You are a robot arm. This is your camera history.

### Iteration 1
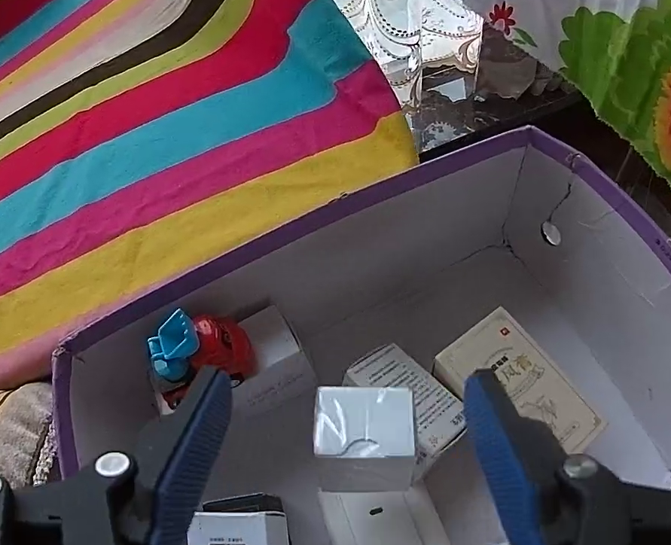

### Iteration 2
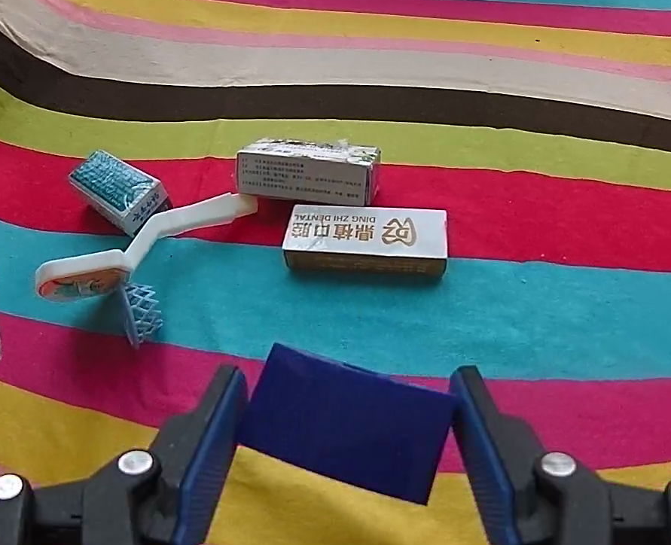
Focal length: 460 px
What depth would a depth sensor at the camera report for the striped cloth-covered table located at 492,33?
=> Around 14.3 inches
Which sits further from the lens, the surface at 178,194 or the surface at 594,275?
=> The surface at 178,194
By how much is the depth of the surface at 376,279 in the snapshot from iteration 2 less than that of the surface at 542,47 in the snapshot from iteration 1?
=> 4.3 inches
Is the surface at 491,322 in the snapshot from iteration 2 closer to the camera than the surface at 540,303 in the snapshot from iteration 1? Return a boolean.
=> True
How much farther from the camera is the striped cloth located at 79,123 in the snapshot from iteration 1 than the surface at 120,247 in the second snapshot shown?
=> 3.3 inches
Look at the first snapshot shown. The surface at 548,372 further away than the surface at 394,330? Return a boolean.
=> False
